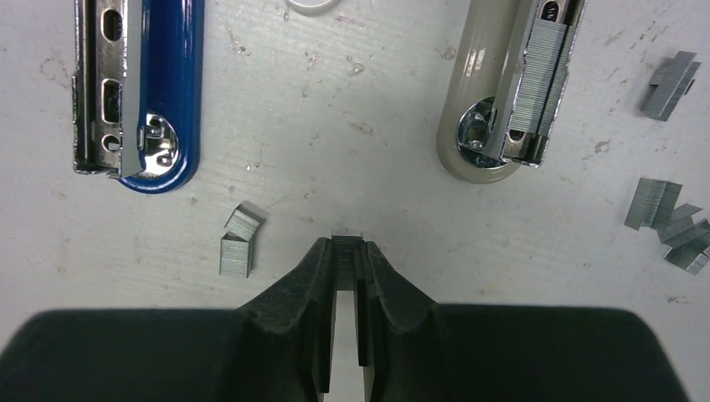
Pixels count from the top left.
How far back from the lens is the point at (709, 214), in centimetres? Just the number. 16.4
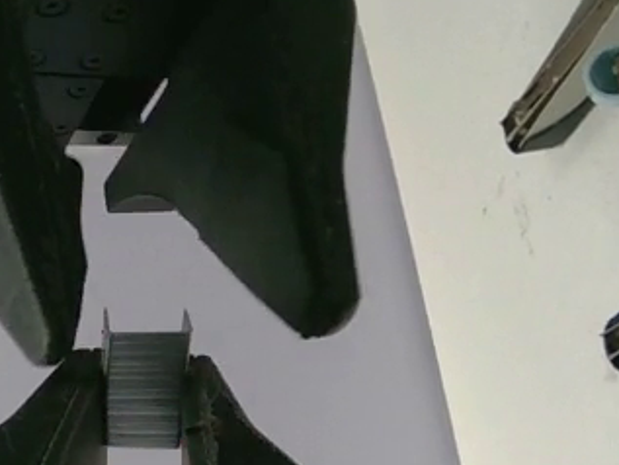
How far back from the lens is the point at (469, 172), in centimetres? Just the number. 64.3
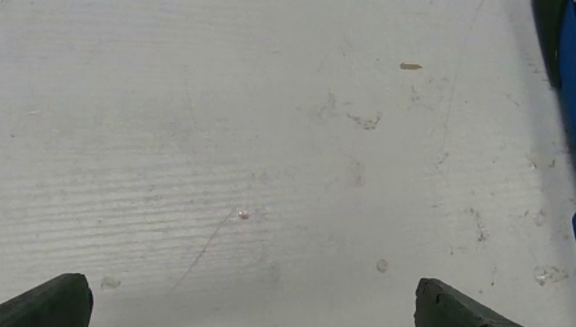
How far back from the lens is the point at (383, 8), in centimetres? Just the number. 31.6
